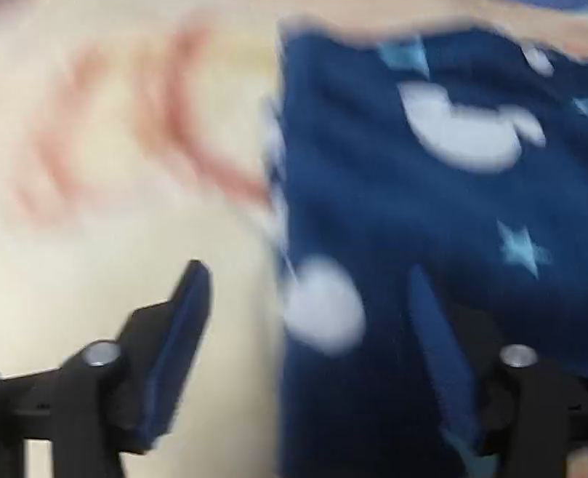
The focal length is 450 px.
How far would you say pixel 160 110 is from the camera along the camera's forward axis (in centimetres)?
30.0

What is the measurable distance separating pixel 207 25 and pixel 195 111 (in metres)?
0.128

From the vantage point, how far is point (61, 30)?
1.332 feet

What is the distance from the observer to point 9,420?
0.071m

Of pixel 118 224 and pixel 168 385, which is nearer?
pixel 168 385

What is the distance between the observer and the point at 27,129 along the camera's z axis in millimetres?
282

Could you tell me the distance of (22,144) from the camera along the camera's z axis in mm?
272

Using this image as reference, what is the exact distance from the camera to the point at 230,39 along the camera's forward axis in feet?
1.209

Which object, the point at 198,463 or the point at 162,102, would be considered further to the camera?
the point at 162,102

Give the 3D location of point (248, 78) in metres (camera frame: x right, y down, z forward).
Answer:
(-0.037, -0.127, 0.338)

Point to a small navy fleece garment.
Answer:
(525, 217)

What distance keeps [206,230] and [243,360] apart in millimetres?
77

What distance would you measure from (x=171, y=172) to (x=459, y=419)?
226 mm

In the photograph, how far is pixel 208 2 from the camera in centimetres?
56.0

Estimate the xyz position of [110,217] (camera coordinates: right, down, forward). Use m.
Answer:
(-0.102, -0.009, 0.235)

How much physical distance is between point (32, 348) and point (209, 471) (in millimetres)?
103

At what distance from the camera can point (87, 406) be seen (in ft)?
0.224

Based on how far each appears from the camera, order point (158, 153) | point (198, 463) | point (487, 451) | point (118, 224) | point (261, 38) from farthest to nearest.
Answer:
point (261, 38) > point (158, 153) > point (118, 224) > point (198, 463) > point (487, 451)
